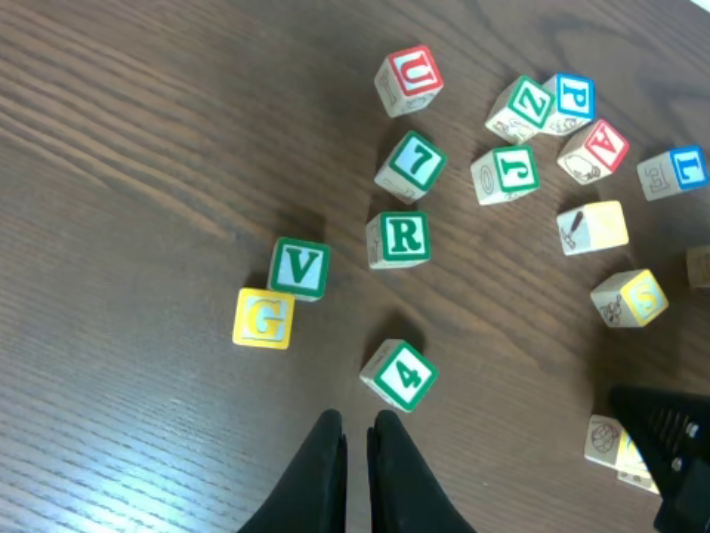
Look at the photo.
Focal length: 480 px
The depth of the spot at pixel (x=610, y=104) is 37.7 centimeters.
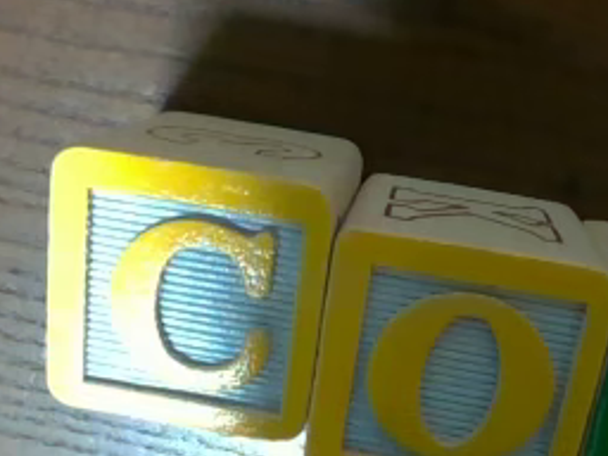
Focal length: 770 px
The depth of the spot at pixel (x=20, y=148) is 11.6 centimeters.
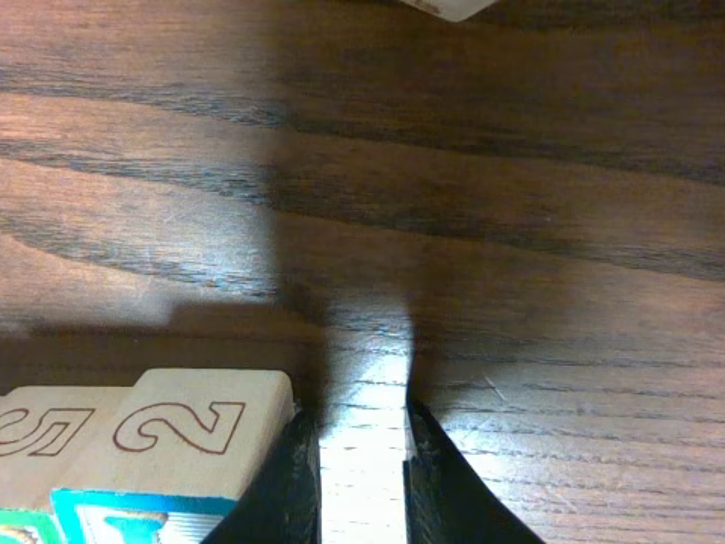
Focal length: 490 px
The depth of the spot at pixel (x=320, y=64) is 7.2 centimeters.
